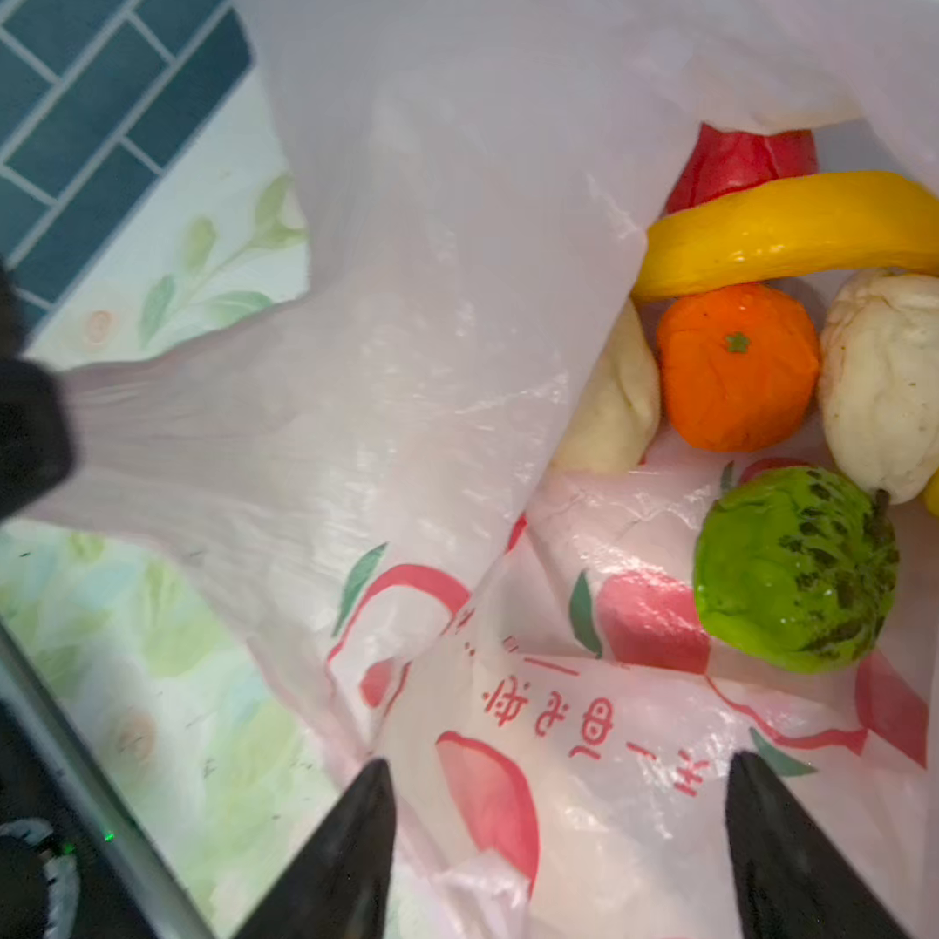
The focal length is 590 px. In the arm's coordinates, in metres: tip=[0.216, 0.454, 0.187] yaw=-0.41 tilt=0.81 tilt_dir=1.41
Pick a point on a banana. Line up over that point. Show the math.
Banana: at (807, 227)
Going straight down, the gripper lands at: (646, 700)
Gap right in the picture ≈ 0.073 m
Gap up in the picture ≈ 0.154 m
Picture right, in the arm's axes = (cos(yaw), sin(yaw)) = (cos(-0.41), sin(-0.41)) = (0.917, -0.399)
Picture up, in the arm's axes = (-sin(yaw), cos(yaw)) = (0.399, 0.917)
Move = gap right · picture right + gap up · picture up = 0.073 · (0.917, -0.399) + 0.154 · (0.399, 0.917) = (0.128, 0.112) m
Goal = tip + move = (0.216, 0.454) + (0.128, 0.112) = (0.344, 0.566) m
Length of the move = √(0.128² + 0.112²) = 0.170 m
Lined up to begin with (within 0.02 m)? 0.170 ≥ 0.02, so no
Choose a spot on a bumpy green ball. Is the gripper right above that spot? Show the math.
Bumpy green ball: at (792, 568)
Going straight down, the gripper lands at: (646, 700)
Gap right in the picture ≈ 0.056 m
Gap up in the picture ≈ 0.044 m
Picture right, in the arm's axes = (cos(yaw), sin(yaw)) = (cos(-0.41), sin(-0.41)) = (0.917, -0.399)
Picture up, in the arm's axes = (-sin(yaw), cos(yaw)) = (0.399, 0.917)
Move = gap right · picture right + gap up · picture up = 0.056 · (0.917, -0.399) + 0.044 · (0.399, 0.917) = (0.069, 0.018) m
Goal = tip + move = (0.216, 0.454) + (0.069, 0.018) = (0.285, 0.472) m
Length of the move = √(0.069² + 0.018²) = 0.071 m
Lined up (within 0.02 m)? 0.071 ≥ 0.02, so no
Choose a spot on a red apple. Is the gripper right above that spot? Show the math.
Red apple: at (740, 160)
Going straight down, the gripper lands at: (646, 700)
Gap right in the picture ≈ 0.056 m
Gap up in the picture ≈ 0.201 m
Picture right, in the arm's axes = (cos(yaw), sin(yaw)) = (cos(-0.41), sin(-0.41)) = (0.917, -0.399)
Picture up, in the arm's axes = (-sin(yaw), cos(yaw)) = (0.399, 0.917)
Move = gap right · picture right + gap up · picture up = 0.056 · (0.917, -0.399) + 0.201 · (0.399, 0.917) = (0.132, 0.162) m
Goal = tip + move = (0.216, 0.454) + (0.132, 0.162) = (0.348, 0.616) m
Length of the move = √(0.132² + 0.162²) = 0.209 m
Lined up (within 0.02 m)? 0.209 ≥ 0.02, so no
